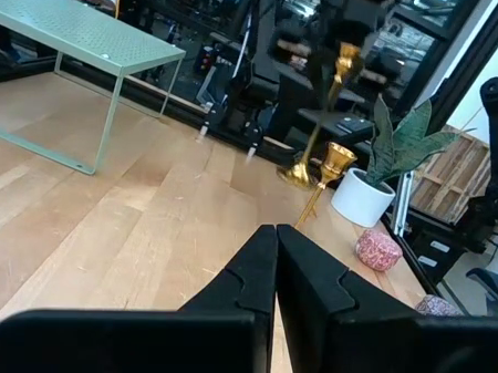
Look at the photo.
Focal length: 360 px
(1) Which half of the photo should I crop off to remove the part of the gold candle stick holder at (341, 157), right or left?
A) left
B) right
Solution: B
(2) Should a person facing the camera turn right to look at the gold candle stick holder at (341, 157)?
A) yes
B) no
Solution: B
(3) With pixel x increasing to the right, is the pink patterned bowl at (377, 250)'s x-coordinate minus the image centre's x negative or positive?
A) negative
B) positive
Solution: B
